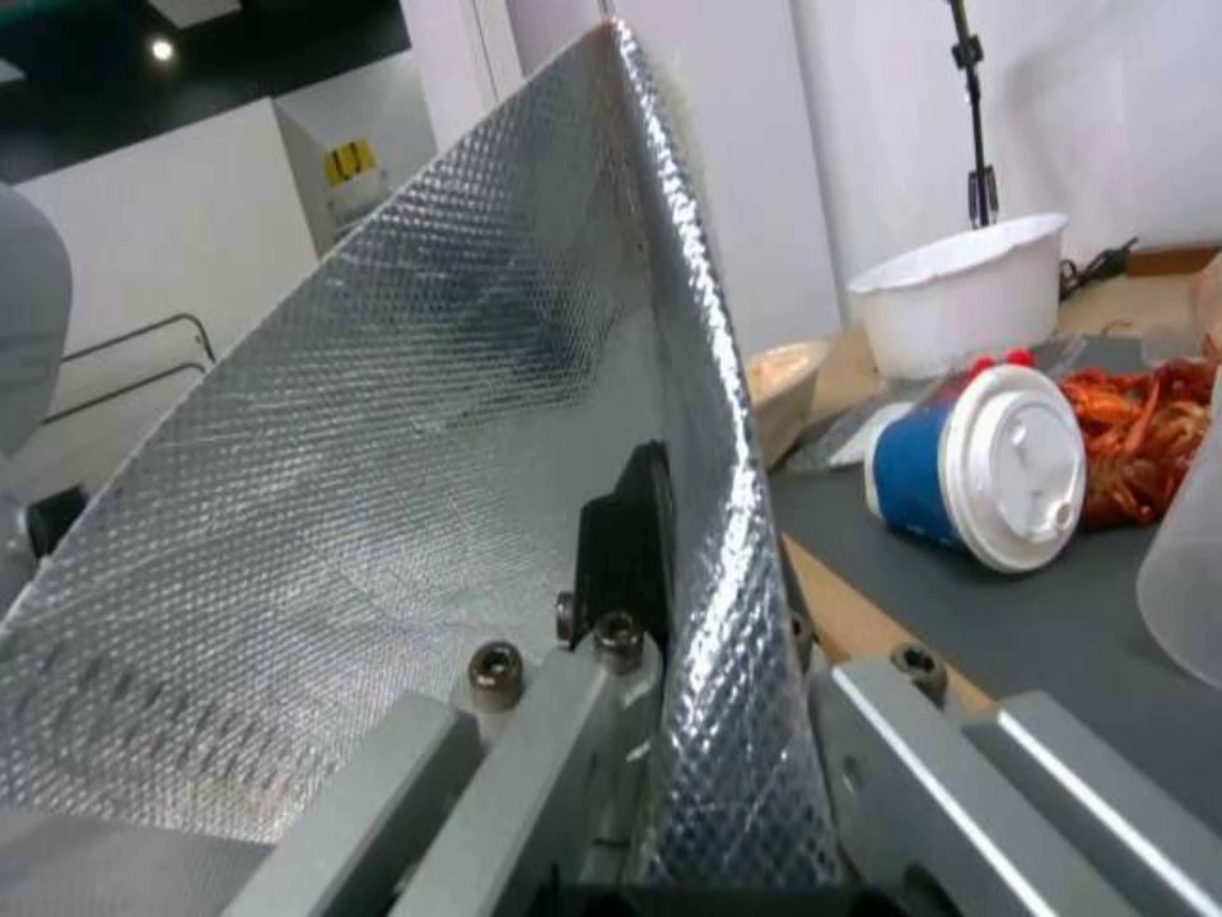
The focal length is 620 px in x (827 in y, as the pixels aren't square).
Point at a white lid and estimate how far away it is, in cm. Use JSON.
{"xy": [1012, 462], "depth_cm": 33.0}
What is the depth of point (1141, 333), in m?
0.595
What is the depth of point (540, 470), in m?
0.167
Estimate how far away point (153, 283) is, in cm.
268.9
